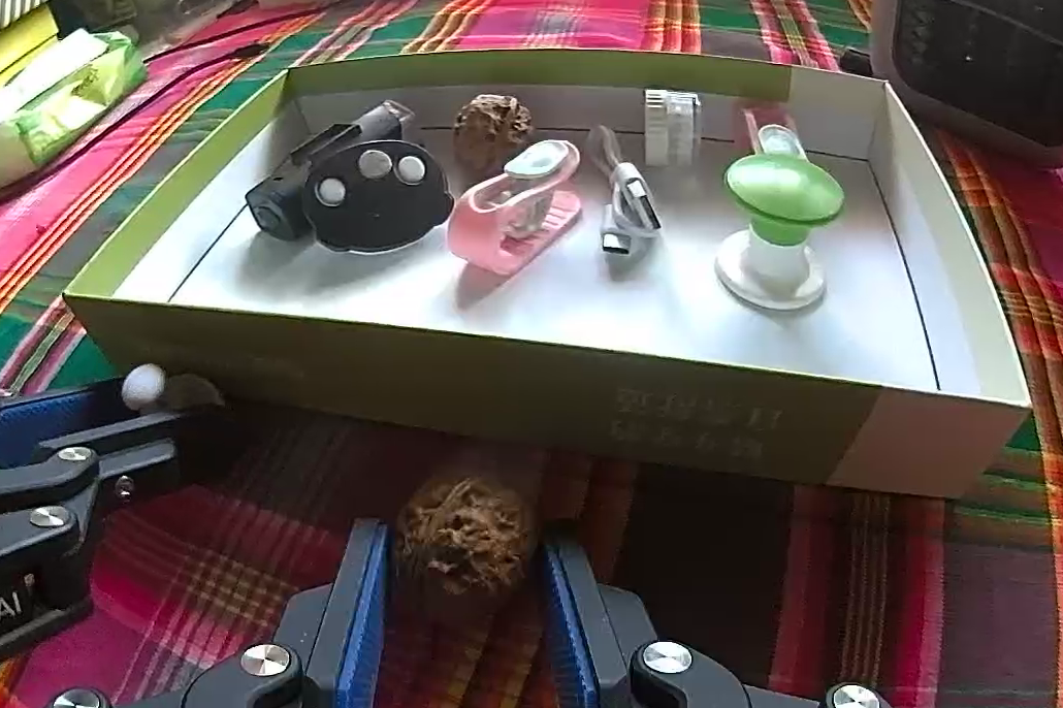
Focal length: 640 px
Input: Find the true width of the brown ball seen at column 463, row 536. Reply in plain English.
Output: Best guess: 0.025 m.
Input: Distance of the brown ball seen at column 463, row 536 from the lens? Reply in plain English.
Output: Depth: 0.109 m.
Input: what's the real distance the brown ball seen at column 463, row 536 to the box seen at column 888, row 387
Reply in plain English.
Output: They're about 0.082 m apart.
